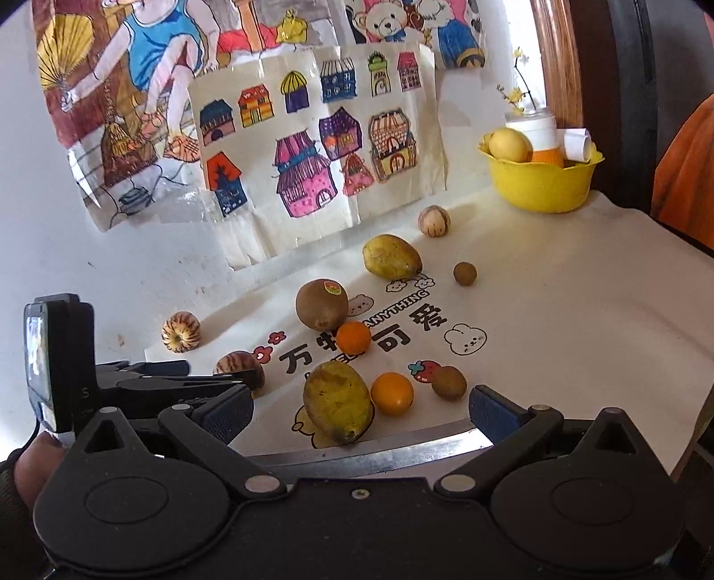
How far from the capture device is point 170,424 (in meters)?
0.073

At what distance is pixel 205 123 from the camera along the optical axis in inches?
12.19

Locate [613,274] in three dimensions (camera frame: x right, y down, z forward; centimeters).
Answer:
(31.0, -4.1, 32.3)

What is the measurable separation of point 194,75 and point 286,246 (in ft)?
0.854

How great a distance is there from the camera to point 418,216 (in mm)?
523

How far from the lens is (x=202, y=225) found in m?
0.386

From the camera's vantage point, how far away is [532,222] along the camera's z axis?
0.446 meters

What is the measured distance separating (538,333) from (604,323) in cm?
7.9

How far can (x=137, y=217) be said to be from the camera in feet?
1.100

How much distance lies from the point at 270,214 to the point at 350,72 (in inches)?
8.81

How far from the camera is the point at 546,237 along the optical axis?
1.353 ft

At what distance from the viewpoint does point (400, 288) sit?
397 millimetres

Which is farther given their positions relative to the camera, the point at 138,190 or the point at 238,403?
the point at 138,190

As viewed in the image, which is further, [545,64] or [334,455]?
[545,64]

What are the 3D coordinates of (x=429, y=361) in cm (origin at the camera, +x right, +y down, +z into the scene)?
(6.4, 5.0, 30.3)

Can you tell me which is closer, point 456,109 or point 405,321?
point 405,321

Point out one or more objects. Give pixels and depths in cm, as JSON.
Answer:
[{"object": "orange fruit", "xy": [392, 393], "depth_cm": 25.5}, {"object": "brown fruit", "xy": [449, 382], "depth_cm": 25.8}, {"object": "yellow-green mango", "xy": [337, 401], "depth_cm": 23.4}]

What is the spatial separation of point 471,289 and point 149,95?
0.444 meters
